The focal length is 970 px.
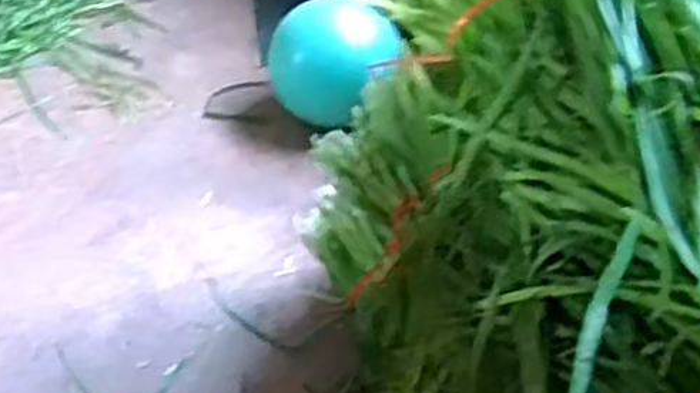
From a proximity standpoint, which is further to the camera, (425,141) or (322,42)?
(322,42)

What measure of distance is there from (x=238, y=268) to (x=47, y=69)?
613mm

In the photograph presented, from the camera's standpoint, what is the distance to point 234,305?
4.338 ft

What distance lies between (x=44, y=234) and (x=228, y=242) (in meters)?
0.269

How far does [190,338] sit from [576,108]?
70.1 cm

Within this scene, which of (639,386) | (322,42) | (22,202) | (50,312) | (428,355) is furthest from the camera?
(322,42)

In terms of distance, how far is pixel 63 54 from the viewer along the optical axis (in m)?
1.754

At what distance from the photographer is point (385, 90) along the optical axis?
3.079 ft

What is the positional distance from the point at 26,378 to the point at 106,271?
218 millimetres

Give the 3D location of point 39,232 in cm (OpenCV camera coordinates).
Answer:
(-45.4, 5.5, 137.9)

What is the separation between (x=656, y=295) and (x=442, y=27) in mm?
366

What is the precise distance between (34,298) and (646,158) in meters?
0.905

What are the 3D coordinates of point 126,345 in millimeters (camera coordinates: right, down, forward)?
(-291, 193, 1247)

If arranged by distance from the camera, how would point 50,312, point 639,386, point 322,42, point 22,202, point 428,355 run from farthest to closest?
point 322,42 > point 22,202 > point 50,312 > point 428,355 > point 639,386

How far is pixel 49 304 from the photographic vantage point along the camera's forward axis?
127.4 centimetres

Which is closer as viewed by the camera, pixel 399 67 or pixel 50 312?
pixel 399 67

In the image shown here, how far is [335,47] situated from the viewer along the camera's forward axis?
1.589 meters

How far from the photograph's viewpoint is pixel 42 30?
1.795 metres

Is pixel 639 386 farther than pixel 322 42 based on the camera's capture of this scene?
No

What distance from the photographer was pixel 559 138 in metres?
0.731

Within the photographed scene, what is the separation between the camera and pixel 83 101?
5.395ft

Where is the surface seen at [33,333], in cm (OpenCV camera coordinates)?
(-40.8, 17.8, 122.7)

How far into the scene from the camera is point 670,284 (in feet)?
1.871
